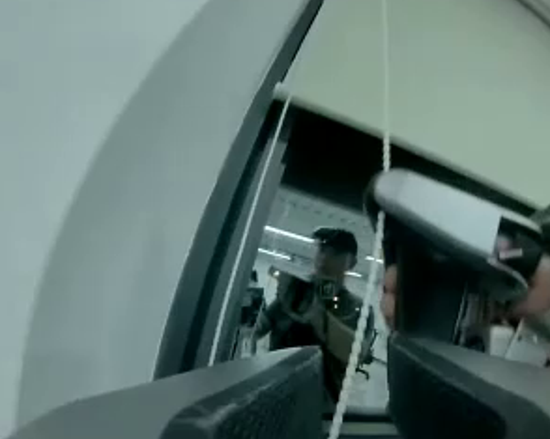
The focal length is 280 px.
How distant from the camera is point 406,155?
370mm

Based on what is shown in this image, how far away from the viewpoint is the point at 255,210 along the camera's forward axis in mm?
386

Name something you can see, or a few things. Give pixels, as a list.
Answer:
- bead chain (386, 152)

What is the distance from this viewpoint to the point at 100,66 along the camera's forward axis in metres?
0.117

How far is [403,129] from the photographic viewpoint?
1.203 ft

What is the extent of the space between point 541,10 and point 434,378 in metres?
1.336

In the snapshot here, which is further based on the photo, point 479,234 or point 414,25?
point 414,25

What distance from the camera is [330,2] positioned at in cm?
42.1

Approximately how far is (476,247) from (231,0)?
22.4 centimetres

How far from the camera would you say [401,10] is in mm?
447

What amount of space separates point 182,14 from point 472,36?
0.674m

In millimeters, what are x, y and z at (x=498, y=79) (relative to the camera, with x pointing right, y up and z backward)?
(469, 312, -442)

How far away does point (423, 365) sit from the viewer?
0.080 metres

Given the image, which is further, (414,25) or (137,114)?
(414,25)

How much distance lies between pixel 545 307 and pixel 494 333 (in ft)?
0.111

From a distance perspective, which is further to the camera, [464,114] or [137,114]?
[464,114]

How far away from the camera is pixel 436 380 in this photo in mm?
71

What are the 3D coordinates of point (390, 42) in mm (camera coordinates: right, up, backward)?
(189, 317, -413)
